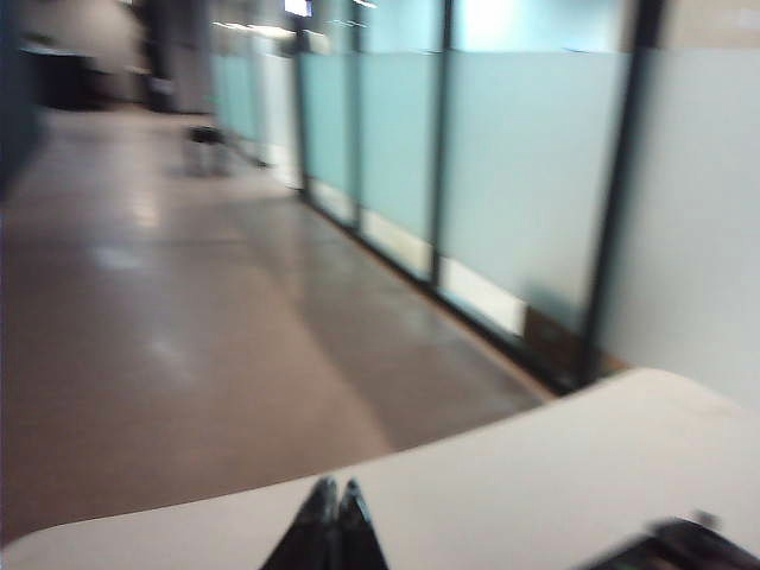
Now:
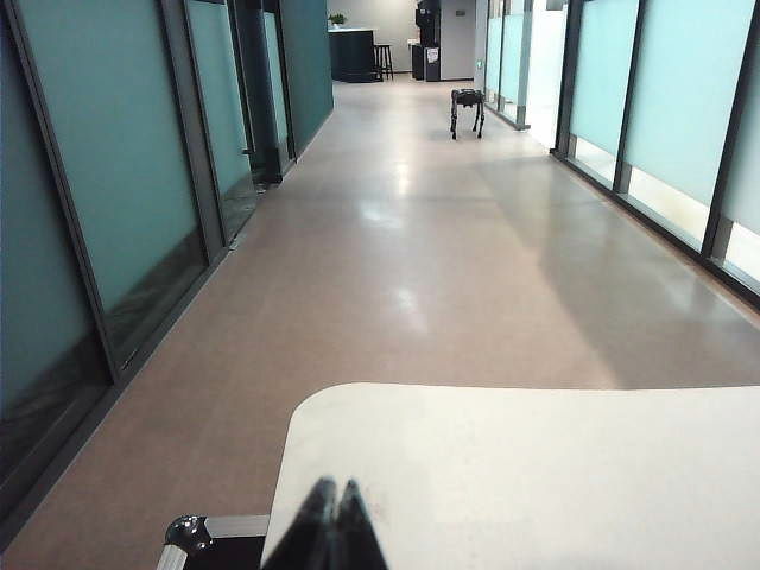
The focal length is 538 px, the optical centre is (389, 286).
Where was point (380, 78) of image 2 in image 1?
[103, 108]
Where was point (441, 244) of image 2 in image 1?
[191, 292]
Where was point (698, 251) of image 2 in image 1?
[425, 281]
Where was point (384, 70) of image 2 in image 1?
[106, 99]
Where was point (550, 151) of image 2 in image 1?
[293, 190]
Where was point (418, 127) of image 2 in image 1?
[154, 164]
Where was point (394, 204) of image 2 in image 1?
[136, 252]
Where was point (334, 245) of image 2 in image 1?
[60, 305]
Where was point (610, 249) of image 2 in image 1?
[356, 284]
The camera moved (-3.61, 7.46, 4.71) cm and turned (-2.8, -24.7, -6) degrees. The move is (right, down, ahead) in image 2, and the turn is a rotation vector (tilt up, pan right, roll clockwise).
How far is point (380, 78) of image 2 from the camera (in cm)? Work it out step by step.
Match in image 1: (103, 108)
Lens distortion: small
Corrected for the turn = (103, 108) rotated by (2.8, 24.7, 6) degrees = (374, 85)
Disparity in y = 85 − 78 = 7 px, too small to triangulate
Estimated depth ≈ 675.6 cm
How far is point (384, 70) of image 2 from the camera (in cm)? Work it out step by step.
Match in image 1: (106, 99)
Lens distortion: small
Corrected for the turn = (106, 99) rotated by (2.8, 24.7, 6) degrees = (377, 76)
Disparity in x = 377 − 384 = -7 px, too small to triangulate
Estimated depth ≈ 672.0 cm
